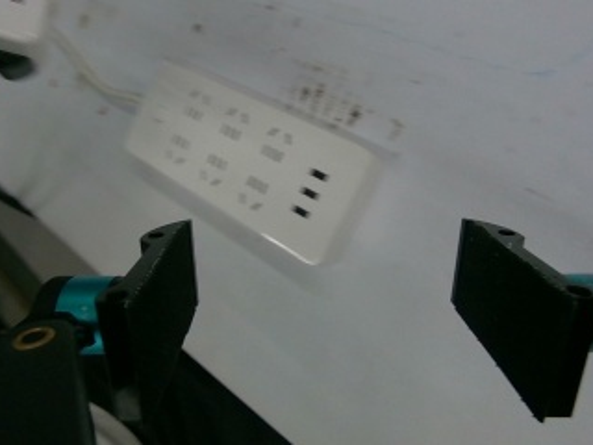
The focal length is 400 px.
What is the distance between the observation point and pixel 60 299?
7.7cm

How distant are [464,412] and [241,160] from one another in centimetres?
22.4

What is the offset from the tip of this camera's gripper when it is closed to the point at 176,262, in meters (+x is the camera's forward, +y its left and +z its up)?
(-0.019, 0.033, -0.001)

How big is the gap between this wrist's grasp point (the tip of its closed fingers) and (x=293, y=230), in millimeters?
164

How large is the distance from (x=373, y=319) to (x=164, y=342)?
0.710 ft

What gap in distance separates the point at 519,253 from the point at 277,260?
0.24 metres

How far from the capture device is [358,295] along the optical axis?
284mm

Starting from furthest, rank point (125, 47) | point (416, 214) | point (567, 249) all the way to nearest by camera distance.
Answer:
point (125, 47) → point (416, 214) → point (567, 249)

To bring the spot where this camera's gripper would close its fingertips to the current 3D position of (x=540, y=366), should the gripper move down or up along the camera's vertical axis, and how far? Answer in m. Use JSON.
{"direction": "down", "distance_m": 0.019}

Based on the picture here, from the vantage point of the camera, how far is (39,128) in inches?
17.76

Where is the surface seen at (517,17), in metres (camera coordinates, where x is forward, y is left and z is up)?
(0.255, -0.138, 0.128)

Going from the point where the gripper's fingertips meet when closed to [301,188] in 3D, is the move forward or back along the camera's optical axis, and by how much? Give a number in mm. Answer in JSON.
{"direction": "forward", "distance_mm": 164}

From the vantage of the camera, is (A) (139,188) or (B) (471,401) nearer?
(B) (471,401)

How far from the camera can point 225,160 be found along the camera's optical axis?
30.6 cm

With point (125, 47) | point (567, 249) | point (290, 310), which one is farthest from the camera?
point (125, 47)

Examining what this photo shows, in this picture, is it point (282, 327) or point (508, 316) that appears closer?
point (508, 316)

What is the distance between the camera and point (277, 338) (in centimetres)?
30.9

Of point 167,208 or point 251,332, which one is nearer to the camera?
point 251,332

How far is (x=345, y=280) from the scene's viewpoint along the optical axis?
289 mm

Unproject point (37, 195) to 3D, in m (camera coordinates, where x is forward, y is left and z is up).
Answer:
(0.445, 0.295, 0.031)

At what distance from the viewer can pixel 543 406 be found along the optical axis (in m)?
0.08

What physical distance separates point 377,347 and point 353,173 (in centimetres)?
11.9

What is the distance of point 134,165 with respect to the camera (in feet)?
1.25

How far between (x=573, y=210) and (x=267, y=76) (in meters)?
0.23

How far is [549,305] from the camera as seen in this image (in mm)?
77

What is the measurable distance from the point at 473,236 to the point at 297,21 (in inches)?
10.65

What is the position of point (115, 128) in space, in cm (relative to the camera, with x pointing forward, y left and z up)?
(39.6, 18.1, 9.4)
